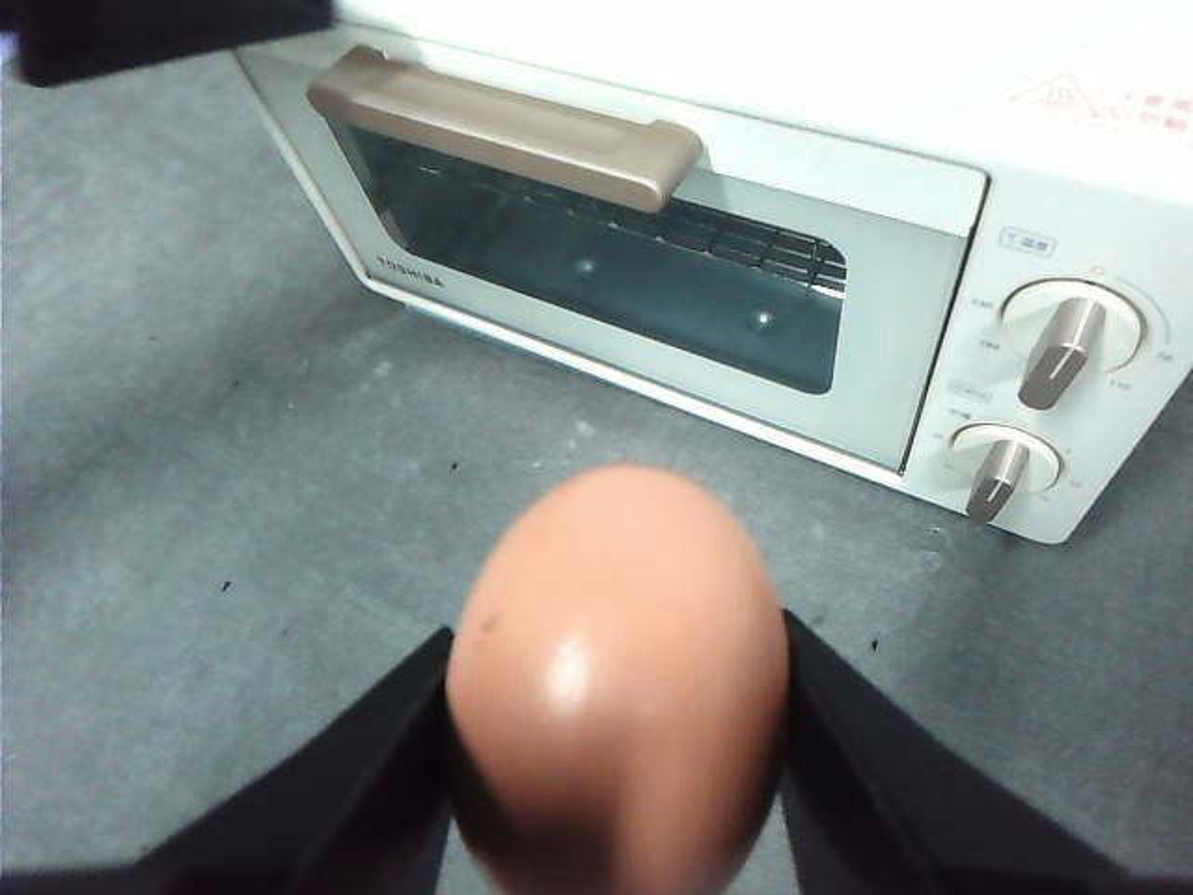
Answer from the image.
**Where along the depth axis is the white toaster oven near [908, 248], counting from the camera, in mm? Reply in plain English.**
Looking through the camera, the white toaster oven near [908, 248] is about 244 millimetres away.

